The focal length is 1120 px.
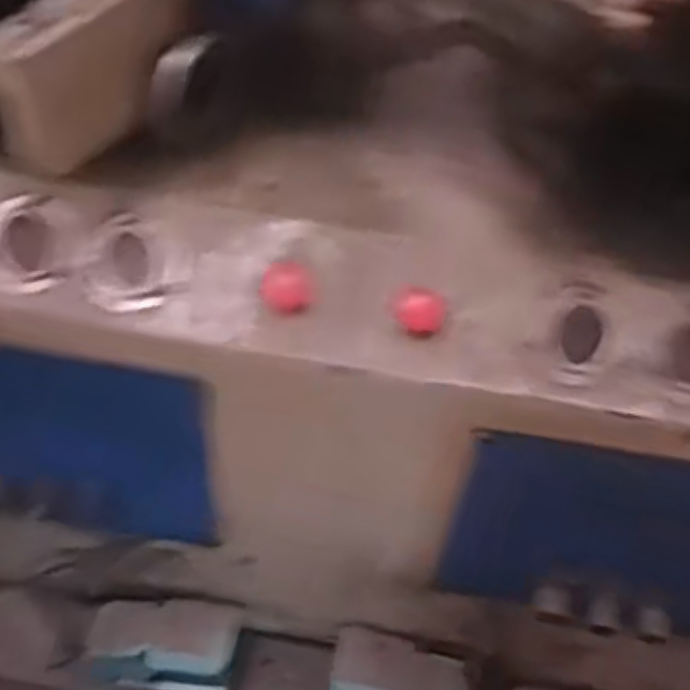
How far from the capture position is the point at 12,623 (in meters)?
1.466

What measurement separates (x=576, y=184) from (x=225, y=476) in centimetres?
48.0

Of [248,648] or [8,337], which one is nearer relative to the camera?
[8,337]

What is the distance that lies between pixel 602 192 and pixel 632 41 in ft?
1.153

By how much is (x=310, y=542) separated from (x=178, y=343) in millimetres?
304

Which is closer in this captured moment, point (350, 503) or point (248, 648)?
point (350, 503)

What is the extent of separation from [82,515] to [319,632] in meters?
0.353

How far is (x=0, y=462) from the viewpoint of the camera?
1254 mm

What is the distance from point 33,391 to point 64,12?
0.440 m

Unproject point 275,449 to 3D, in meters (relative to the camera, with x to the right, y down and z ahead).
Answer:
(-0.074, 0.111, 1.182)

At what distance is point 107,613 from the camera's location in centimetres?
146.2

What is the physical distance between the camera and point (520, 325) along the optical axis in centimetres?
101.2

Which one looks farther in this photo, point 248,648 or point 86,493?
point 248,648

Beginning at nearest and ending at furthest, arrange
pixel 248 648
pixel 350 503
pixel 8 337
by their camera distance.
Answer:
pixel 8 337 < pixel 350 503 < pixel 248 648

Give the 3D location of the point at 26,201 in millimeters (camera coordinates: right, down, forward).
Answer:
(-296, -131, 1053)

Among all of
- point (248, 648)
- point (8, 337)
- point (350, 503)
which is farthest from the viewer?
point (248, 648)

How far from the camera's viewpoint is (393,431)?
44.91 inches

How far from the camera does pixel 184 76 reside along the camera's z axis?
93.0cm

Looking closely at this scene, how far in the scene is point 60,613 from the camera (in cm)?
146.6

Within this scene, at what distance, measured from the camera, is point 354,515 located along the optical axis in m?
1.207

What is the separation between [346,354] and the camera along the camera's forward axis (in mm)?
1007

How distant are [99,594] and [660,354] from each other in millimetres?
820

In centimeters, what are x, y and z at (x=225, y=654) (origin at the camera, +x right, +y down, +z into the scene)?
(-15.8, 40.8, 144.6)
